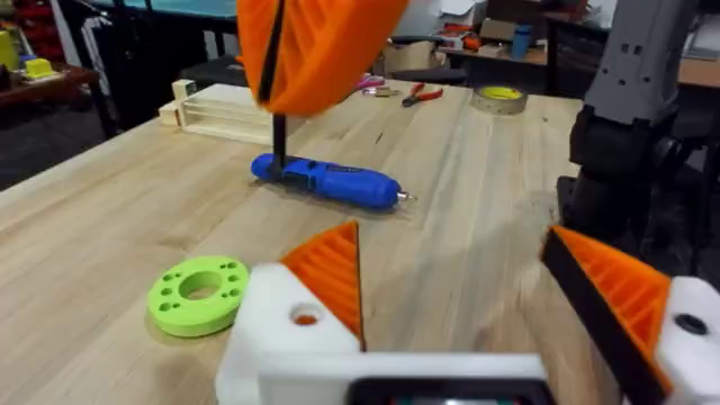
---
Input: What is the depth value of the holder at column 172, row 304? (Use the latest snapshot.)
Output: 13.8 inches
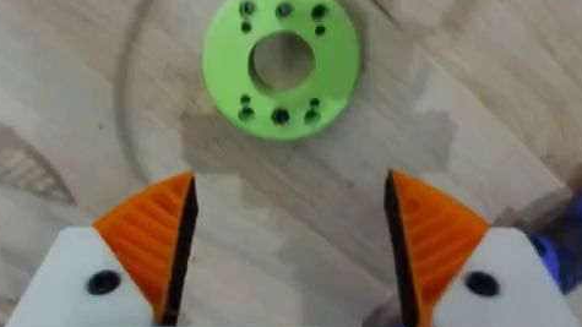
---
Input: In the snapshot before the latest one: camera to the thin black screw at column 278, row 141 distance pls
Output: 5.9 inches
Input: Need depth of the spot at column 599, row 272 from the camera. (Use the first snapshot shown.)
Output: 6.5 inches
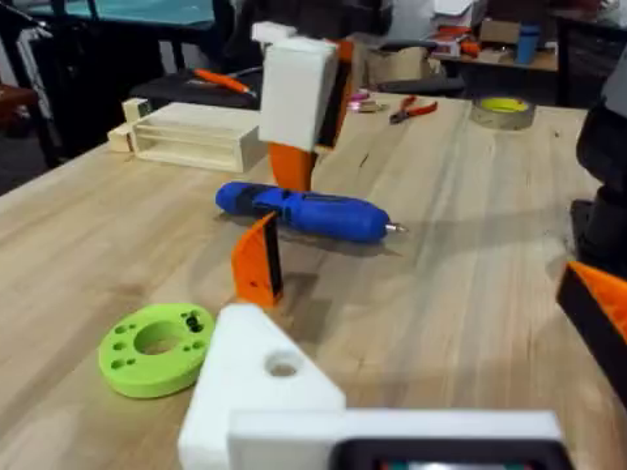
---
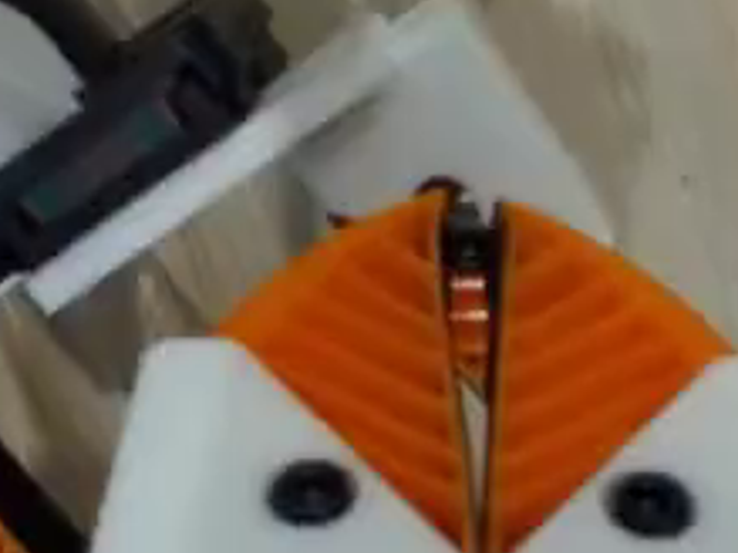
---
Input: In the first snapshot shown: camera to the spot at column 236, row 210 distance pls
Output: 20.0 inches
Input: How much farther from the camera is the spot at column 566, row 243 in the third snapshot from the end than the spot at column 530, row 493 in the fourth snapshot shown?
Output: 6.3 inches
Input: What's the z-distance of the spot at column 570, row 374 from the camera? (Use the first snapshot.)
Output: 12.6 inches
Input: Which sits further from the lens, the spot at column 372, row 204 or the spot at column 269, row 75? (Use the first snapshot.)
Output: the spot at column 372, row 204
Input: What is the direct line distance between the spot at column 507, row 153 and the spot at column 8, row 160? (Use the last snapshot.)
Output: 3.3 inches
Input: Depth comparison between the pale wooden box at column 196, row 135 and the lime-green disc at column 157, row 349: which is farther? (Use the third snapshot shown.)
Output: the pale wooden box
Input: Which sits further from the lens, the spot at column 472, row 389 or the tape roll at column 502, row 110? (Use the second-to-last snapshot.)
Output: the tape roll at column 502, row 110
